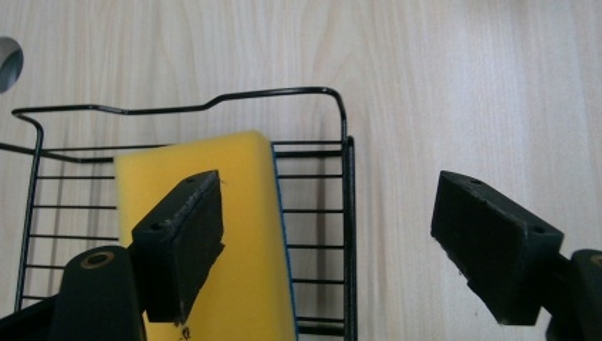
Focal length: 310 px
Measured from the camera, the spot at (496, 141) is 178 mm away.
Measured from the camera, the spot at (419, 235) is 179 mm away.
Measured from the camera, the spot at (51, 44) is 242 mm away.
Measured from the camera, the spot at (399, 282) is 178 mm away.
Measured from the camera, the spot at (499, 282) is 71 mm away.
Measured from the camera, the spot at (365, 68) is 195 mm away.
